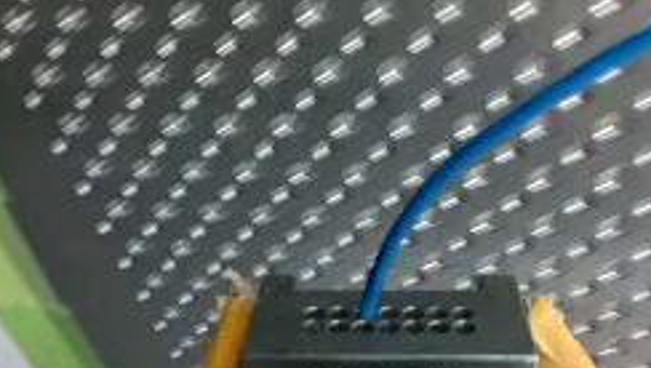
[INFO] greater camera distance (pixel (20, 28), pixel (497, 97)): pixel (20, 28)
[INFO] greater camera distance (pixel (9, 316), pixel (404, 350)): pixel (9, 316)
[INFO] greater camera distance (pixel (166, 150), pixel (292, 78)): pixel (166, 150)
[INFO] distance pixel (292, 78) to pixel (497, 97): 6.2 centimeters
[INFO] depth of pixel (94, 294): 35.5 centimeters
[INFO] true distance pixel (20, 28) to pixel (166, 150): 5.9 centimeters
